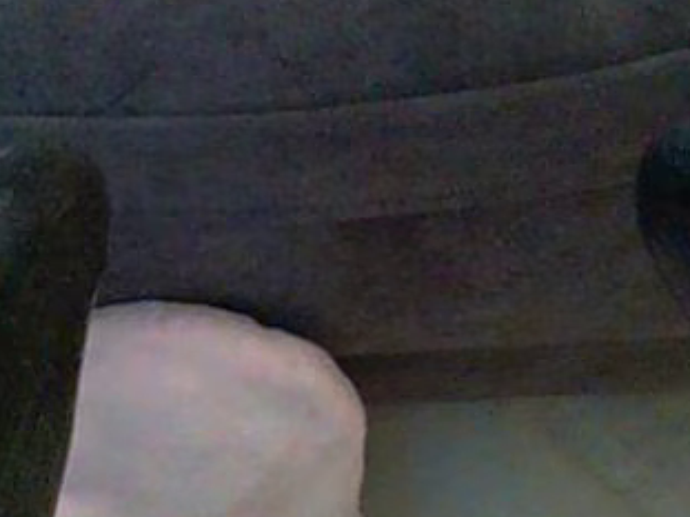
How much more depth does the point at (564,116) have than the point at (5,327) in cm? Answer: By about 16.7 cm.
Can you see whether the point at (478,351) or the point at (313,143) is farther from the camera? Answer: the point at (478,351)
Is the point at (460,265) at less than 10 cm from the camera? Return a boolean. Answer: false
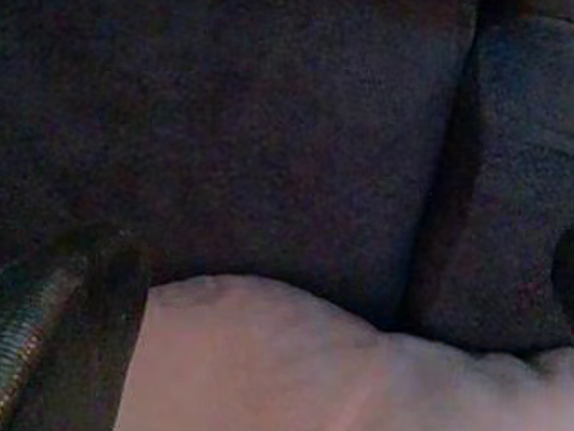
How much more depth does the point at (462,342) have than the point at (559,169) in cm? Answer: By about 7.4 cm.
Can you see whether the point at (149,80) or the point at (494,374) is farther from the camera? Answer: the point at (494,374)
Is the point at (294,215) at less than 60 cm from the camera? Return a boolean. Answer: true
